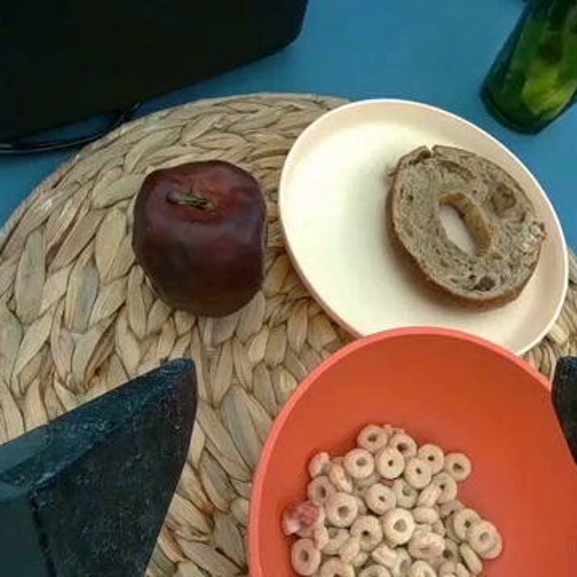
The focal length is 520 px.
Query: how far ahead of the gripper tips is the bowl at (x=465, y=361) along its axis
Reply in plain English.
Result: 0.105 metres forward.
Query: Which way is the bowl at (x=465, y=361) from the fingertips, left or right, and how far? Reply in plain English.
Result: 0.044 metres to the right or so.
